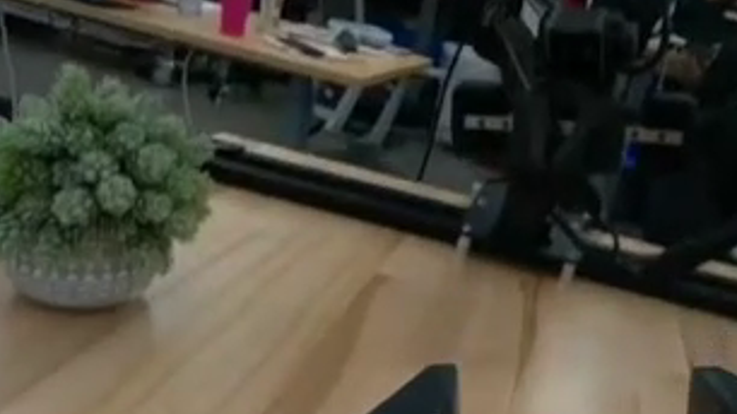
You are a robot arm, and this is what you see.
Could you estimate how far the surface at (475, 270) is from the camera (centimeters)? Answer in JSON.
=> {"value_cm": 74.6}
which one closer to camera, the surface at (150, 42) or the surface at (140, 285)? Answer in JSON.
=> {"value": "surface at (140, 285)"}
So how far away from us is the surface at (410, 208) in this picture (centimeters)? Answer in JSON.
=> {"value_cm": 84.9}
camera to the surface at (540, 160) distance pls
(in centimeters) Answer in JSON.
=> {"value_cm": 57.0}
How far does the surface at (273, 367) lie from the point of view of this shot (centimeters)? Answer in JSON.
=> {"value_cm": 51.3}
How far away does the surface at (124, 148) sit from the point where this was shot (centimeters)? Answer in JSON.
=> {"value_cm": 49.5}
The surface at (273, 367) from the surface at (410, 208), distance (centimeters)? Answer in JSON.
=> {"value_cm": 36.7}
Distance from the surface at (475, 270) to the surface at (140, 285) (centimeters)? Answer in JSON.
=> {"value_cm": 32.5}
